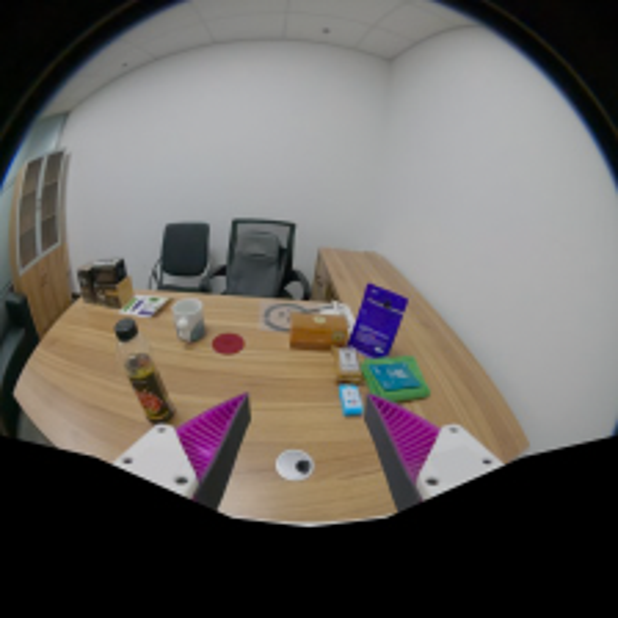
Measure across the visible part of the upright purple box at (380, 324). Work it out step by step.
True size ≈ 11.6 cm
Edges: (356, 316), (395, 329)
Size in pixels = √((395 − 356)² + (329 − 316)²) = 41 px
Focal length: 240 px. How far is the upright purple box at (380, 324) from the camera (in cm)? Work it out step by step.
Distance from the camera = focal length × true size / size in pixels = 240 × 11.6 / 41 = 67.9 cm
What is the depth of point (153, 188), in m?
1.474
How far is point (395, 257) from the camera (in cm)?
146.5
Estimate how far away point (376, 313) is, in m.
0.640
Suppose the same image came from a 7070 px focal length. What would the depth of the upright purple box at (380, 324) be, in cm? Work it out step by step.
Distance from the camera = focal length × true size / size in pixels = 7070 × 11.6 / 41 = 2000.3 cm
